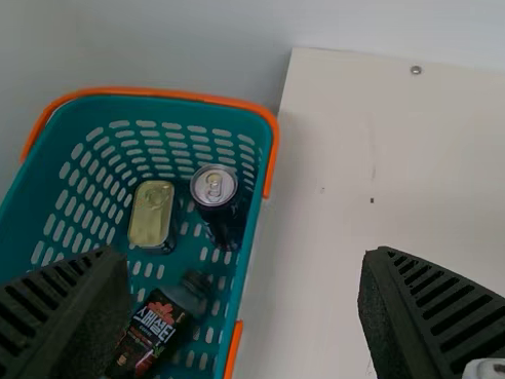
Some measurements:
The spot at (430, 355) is 335 millimeters above the work surface.
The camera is 418 millimeters above the work surface.
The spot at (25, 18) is 72 millimeters above the work surface.
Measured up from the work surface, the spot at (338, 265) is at 0 millimeters.
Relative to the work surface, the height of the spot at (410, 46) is 19 millimeters.
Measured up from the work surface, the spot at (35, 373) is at 343 millimeters.
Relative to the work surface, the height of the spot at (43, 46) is 32 millimeters.
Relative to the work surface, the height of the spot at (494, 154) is 0 millimeters.
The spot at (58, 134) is 48 millimeters above the work surface.
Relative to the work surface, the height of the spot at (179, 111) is 24 millimeters.
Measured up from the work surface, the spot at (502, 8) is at 84 millimeters.
